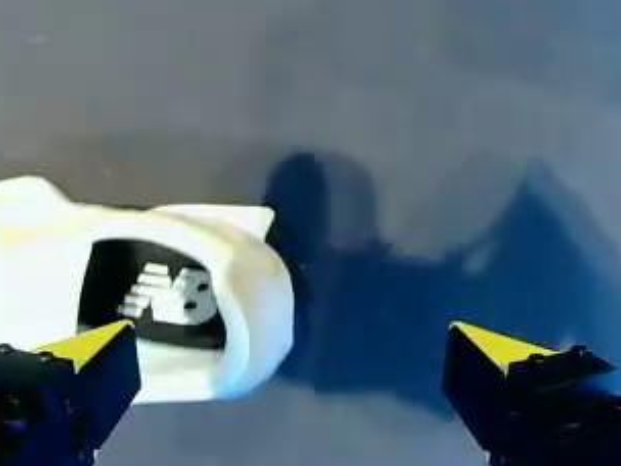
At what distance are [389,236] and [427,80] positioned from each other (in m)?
0.10

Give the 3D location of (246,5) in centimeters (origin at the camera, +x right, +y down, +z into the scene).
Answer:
(-4.1, -14.4, 24.4)

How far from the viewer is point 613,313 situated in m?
0.29

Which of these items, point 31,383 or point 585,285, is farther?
point 585,285

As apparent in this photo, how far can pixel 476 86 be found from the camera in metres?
0.26

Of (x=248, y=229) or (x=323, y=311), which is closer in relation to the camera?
(x=248, y=229)

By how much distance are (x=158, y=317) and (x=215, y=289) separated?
0.09 m

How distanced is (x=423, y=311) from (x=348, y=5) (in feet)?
0.68

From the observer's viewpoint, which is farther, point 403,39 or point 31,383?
point 403,39

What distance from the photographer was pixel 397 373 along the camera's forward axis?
27.8 cm

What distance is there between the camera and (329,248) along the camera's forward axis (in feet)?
0.87

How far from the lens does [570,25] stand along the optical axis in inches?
10.53

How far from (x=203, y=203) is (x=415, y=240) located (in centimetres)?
13.5

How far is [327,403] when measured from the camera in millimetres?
275

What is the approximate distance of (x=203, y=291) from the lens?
22.0 centimetres

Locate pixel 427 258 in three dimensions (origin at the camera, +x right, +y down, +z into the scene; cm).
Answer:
(7.6, 1.8, 27.2)

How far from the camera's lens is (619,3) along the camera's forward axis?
27.1cm

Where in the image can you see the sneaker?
(90, 285)
